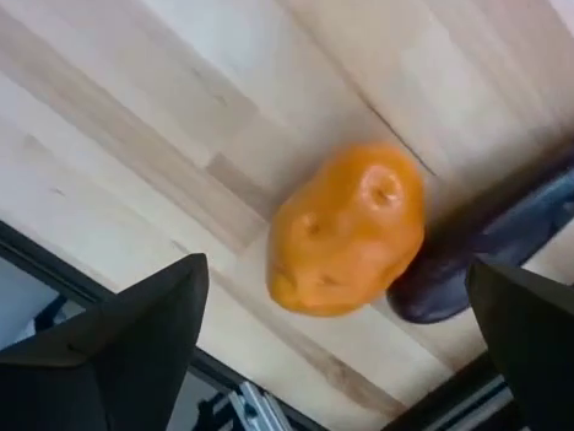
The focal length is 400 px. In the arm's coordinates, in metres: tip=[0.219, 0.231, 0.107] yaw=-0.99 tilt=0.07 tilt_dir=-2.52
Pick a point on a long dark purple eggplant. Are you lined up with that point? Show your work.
Long dark purple eggplant: at (520, 222)
Going straight down, the gripper lands at: (332, 179)
Gap right in the image ≈ 0.097 m
Gap up in the image ≈ -0.028 m
Image right, in the arm's axes = (cos(yaw), sin(yaw)) = (cos(-0.99), sin(-0.99)) = (0.549, -0.836)
Image up, in the arm's axes = (-sin(yaw), cos(yaw)) = (0.836, 0.549)
Move = gap right · image right + gap up · image up = 0.097 · (0.549, -0.836) + (-0.028) · (0.836, 0.549) = (0.030, -0.096) m
Target = tip + move = (0.219, 0.231) + (0.030, -0.096) = (0.249, 0.135) m
Length of the move = √(0.030² + (-0.096)²) = 0.101 m
Lined up (within 0.02 m)? 0.101 ≥ 0.02, so no
